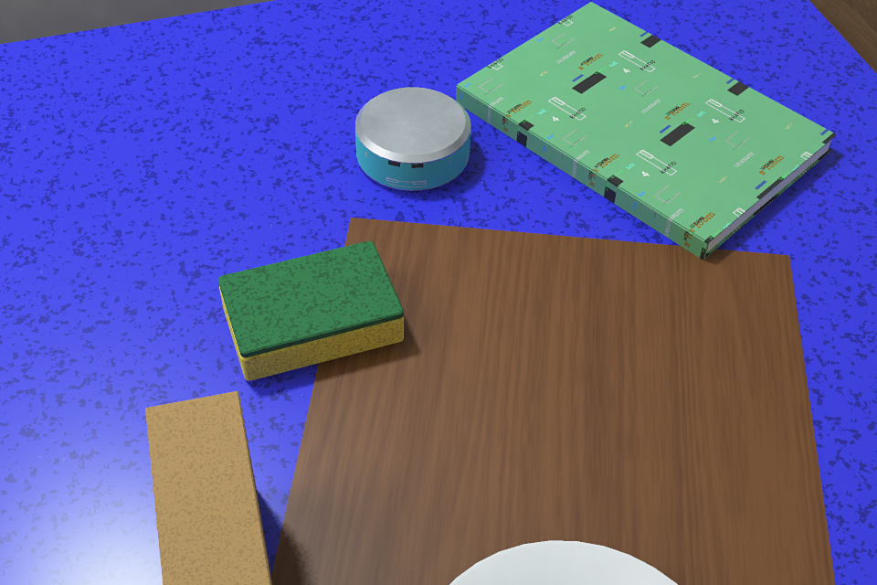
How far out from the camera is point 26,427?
2.285 feet

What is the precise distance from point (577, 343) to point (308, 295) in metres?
0.18

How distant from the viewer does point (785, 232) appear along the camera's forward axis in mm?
821

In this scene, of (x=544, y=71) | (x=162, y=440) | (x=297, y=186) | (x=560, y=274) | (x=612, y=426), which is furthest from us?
(x=544, y=71)

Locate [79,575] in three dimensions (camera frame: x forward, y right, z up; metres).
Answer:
(0.632, -0.197, -0.155)

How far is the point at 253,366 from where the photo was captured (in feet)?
2.33

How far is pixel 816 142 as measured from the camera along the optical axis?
861mm

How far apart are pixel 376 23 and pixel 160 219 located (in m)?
0.28

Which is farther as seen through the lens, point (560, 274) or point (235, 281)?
point (560, 274)

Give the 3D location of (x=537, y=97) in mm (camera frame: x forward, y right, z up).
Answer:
(890, 77, 151)

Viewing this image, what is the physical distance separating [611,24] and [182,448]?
557 mm

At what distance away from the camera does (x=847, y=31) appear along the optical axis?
7.908 ft

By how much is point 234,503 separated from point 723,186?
0.44 meters

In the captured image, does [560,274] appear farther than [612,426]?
Yes

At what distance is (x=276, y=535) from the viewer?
65.0cm

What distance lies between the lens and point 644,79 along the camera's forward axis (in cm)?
90.7

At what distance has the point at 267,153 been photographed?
0.87m

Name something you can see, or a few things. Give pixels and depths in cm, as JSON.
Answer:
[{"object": "can", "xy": [413, 139], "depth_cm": 82.8}]
